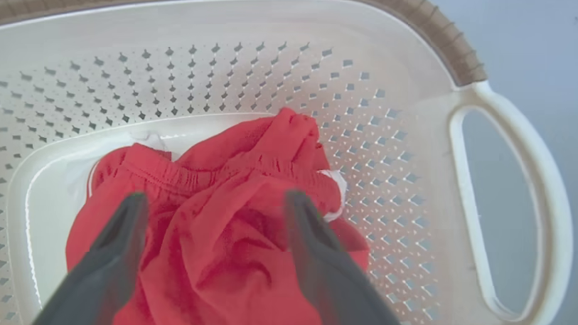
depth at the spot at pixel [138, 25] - 16.1 cm
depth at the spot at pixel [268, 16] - 17.7 cm
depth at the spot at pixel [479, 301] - 19.7 cm
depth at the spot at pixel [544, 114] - 37.7 cm
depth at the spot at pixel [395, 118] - 23.4 cm
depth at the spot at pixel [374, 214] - 27.6 cm
